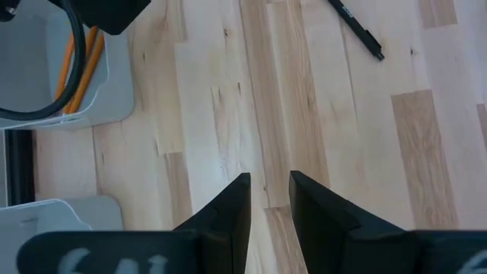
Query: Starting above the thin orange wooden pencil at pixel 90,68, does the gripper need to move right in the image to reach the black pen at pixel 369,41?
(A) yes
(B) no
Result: A
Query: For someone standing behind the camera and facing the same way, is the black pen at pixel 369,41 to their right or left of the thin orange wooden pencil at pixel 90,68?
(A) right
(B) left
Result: A
